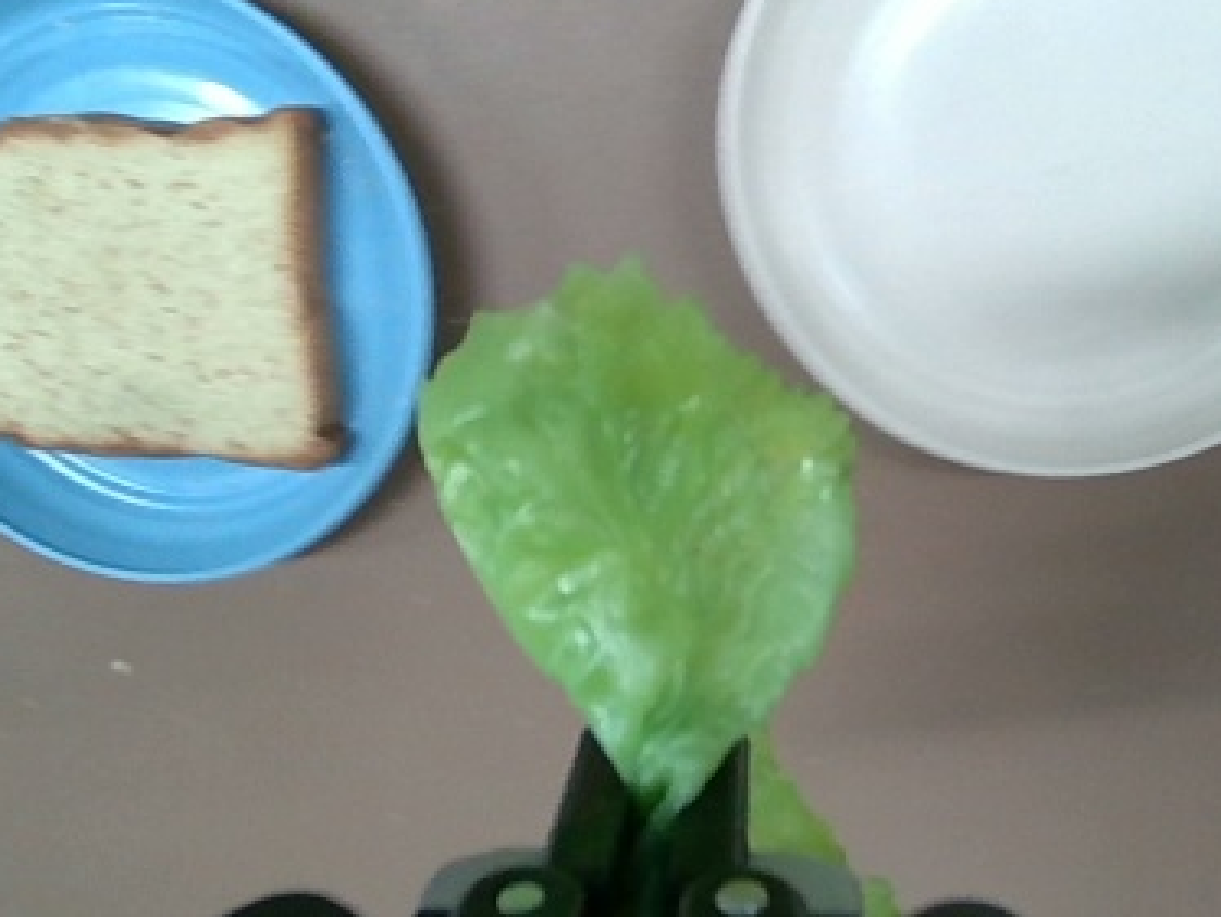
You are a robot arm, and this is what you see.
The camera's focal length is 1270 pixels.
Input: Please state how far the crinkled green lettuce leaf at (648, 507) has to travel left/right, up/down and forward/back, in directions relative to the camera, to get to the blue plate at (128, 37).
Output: 180 millimetres to the left, then 115 millimetres up, then 234 millimetres forward.
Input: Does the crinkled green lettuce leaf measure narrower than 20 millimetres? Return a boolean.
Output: False
